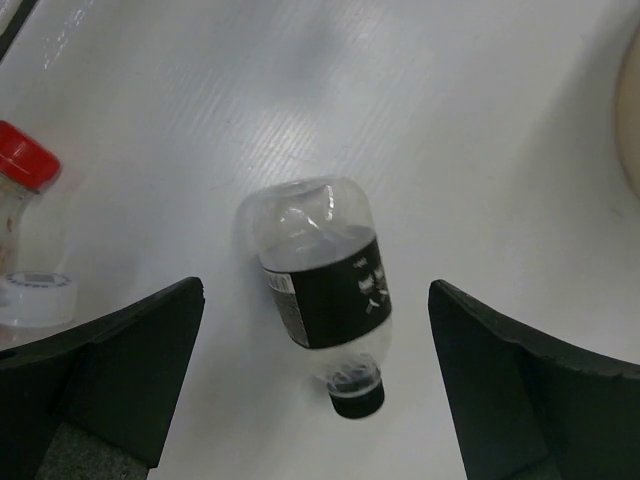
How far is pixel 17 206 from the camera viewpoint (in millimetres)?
190

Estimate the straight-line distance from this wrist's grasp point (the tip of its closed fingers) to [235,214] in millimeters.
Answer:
90

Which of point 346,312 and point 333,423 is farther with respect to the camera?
point 333,423

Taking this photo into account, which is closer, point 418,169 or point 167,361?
point 167,361

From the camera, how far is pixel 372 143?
0.773 ft

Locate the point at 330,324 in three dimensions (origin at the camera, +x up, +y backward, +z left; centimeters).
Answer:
(-4.1, -18.3, -0.1)

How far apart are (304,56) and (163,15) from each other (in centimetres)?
7.4

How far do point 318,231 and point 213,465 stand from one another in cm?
16.0

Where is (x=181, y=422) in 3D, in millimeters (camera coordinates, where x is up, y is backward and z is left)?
(-109, -230, 87)

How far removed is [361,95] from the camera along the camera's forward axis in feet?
0.753

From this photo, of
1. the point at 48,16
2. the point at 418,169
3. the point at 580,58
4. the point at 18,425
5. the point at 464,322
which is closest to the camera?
the point at 18,425

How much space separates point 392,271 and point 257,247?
8.8cm

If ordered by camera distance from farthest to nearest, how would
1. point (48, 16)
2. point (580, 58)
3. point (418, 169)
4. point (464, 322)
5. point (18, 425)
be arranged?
point (580, 58) → point (418, 169) → point (48, 16) → point (464, 322) → point (18, 425)

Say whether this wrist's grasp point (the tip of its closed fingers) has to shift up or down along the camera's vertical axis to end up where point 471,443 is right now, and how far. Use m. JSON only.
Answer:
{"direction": "down", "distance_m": 0.036}

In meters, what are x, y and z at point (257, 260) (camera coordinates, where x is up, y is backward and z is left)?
(-0.014, -0.227, 0.041)

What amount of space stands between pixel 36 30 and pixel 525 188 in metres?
0.294

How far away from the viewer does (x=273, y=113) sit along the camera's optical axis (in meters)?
0.217

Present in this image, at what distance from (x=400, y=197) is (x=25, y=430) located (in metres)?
0.213

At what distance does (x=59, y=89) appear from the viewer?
0.188m

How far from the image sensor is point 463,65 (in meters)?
0.244

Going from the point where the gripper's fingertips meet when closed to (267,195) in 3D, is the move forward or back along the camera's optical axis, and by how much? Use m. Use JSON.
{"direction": "forward", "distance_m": 0.074}

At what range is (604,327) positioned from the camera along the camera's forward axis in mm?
313

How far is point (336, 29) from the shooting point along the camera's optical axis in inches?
8.65

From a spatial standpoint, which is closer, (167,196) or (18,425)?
(18,425)

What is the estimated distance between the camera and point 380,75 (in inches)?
9.08

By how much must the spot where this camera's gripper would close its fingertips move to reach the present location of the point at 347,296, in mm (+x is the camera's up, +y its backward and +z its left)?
(-8, -33, -14)

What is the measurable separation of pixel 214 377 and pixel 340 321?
0.098m
